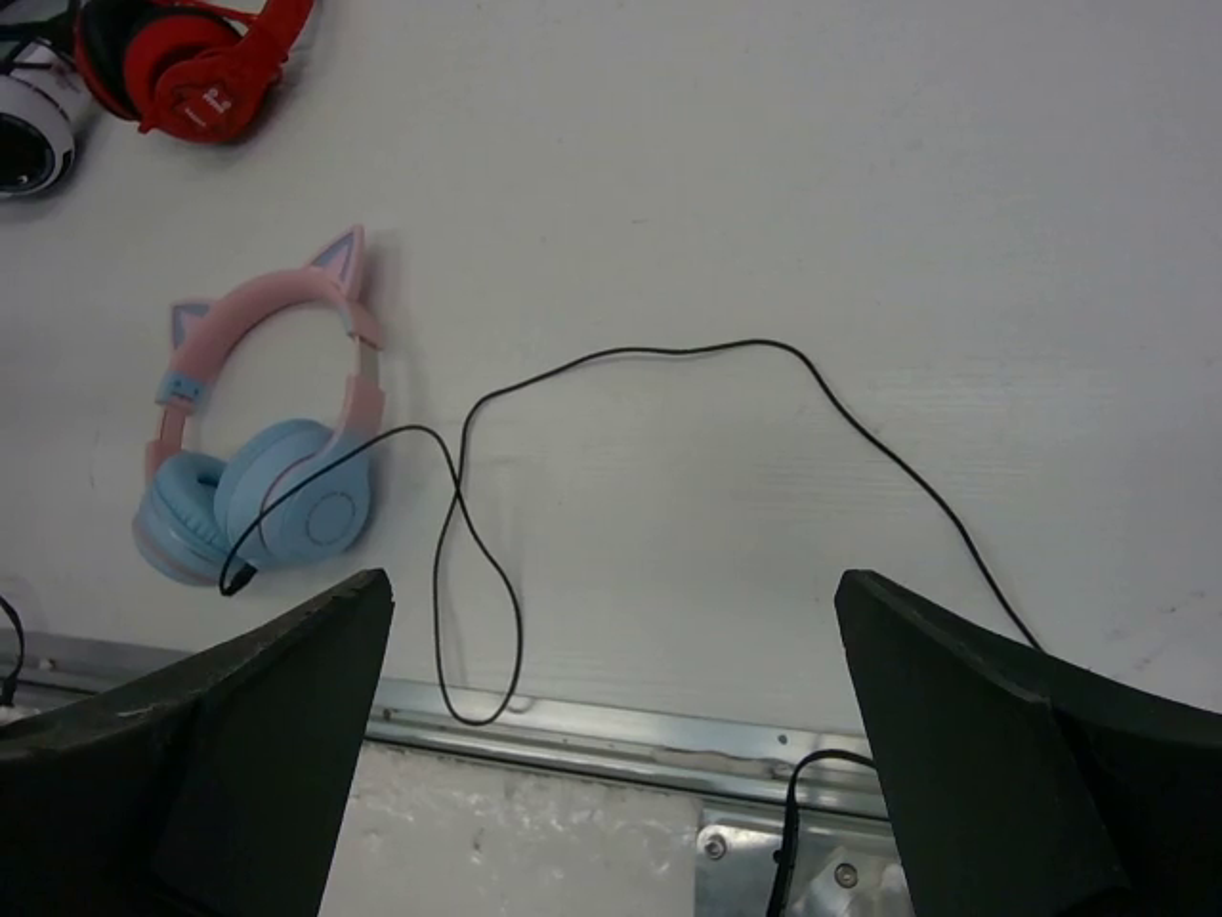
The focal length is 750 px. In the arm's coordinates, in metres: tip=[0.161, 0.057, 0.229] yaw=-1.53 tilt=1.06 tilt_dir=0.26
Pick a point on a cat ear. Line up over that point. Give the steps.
Cat ear: pixel (340, 258)
Going straight down, the gripper lands at: (791, 589)
Error right in the picture ≈ -0.267 m
Error up in the picture ≈ 0.208 m
Picture right, in the arm's axes = (cos(yaw), sin(yaw)) = (cos(-1.53), sin(-1.53)) = (0.041, -0.999)
Picture up, in the arm's axes = (-sin(yaw), cos(yaw)) = (0.999, 0.041)
Move = error right × picture right + error up × picture up = -0.267 × (0.041, -0.999) + 0.208 × (0.999, 0.041) = (0.197, 0.275) m
Target = tip + move = (0.161, 0.057) + (0.197, 0.275) = (0.358, 0.332) m
Distance to move = √(0.197² + 0.275²) = 0.338 m
Lined up before moving (within 0.02 m)? 0.338 ≥ 0.02, so no
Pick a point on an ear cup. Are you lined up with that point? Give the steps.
Ear cup: pixel (180, 539)
Going straight down, the gripper lands at: (791, 589)
Error right in the picture ≈ -0.325 m
Error up in the picture ≈ 0.030 m
Picture right, in the arm's axes = (cos(yaw), sin(yaw)) = (cos(-1.53), sin(-1.53)) = (0.041, -0.999)
Picture up, in the arm's axes = (-sin(yaw), cos(yaw)) = (0.999, 0.041)
Move = error right × picture right + error up × picture up = -0.325 × (0.041, -0.999) + 0.030 × (0.999, 0.041) = (0.017, 0.326) m
Target = tip + move = (0.161, 0.057) + (0.017, 0.326) = (0.178, 0.383) m
Distance to move = √(0.017² + 0.326²) = 0.326 m
Lined up (within 0.02 m)? 0.326 ≥ 0.02, so no
